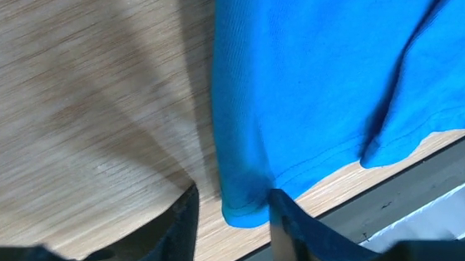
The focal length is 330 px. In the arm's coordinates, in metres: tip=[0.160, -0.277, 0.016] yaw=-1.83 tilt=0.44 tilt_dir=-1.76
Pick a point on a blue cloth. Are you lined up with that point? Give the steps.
Blue cloth: pixel (353, 53)
Spot straight below the gripper: (235, 190)
Offset right in the image ≈ 0.048 m
Offset up in the image ≈ 0.058 m
Image right, in the arm's axes = (cos(yaw), sin(yaw)) = (cos(-1.83), sin(-1.83)) = (-0.256, -0.967)
Image up, in the arm's axes = (-sin(yaw), cos(yaw)) = (0.967, -0.256)
Move = offset right × image right + offset up × image up = 0.048 × (-0.256, -0.967) + 0.058 × (0.967, -0.256) = (0.044, -0.061) m
Goal = tip + move = (0.160, -0.277) + (0.044, -0.061) = (0.204, -0.338) m
Length of the move = √(0.044² + (-0.061)²) = 0.075 m
Lined up (within 0.02 m)? 0.075 ≥ 0.02, so no
